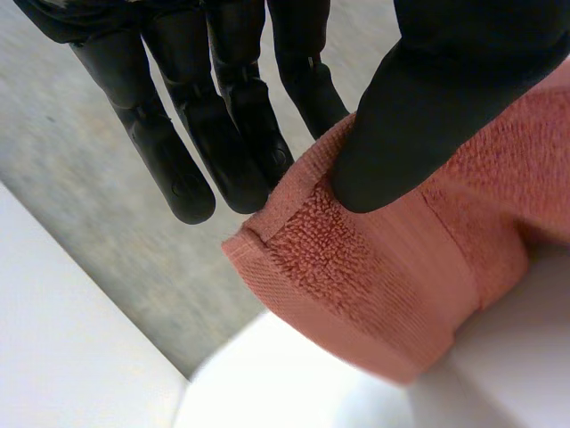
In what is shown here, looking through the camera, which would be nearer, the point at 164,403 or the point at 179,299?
the point at 164,403

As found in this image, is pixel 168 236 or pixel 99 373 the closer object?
pixel 99 373

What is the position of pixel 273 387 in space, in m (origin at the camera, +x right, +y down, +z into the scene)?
(-0.013, 0.182, 0.372)

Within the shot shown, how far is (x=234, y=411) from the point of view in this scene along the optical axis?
388mm

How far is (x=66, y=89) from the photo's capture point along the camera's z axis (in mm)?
551

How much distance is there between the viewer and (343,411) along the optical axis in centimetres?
26.6

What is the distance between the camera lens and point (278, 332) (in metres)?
0.495

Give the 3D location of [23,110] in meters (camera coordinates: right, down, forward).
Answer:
(-0.415, -0.169, 0.548)

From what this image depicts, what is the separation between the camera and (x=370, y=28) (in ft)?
1.921

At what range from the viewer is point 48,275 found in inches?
20.14

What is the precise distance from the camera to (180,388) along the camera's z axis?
1.839 feet

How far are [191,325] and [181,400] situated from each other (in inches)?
4.67

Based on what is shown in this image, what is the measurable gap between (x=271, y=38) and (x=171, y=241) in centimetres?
37.3

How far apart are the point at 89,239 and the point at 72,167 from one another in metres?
0.121

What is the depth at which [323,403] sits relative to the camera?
29.2 cm

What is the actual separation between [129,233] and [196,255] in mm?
116

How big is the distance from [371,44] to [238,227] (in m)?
0.385

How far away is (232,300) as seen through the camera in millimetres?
611

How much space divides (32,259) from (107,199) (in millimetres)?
137

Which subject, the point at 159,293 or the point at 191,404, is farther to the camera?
the point at 159,293

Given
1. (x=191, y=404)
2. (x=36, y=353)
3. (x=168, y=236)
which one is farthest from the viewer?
(x=168, y=236)

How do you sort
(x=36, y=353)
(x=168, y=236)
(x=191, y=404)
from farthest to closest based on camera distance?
(x=168, y=236) → (x=191, y=404) → (x=36, y=353)

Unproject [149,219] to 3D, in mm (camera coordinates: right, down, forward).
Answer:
(-229, 5, 583)
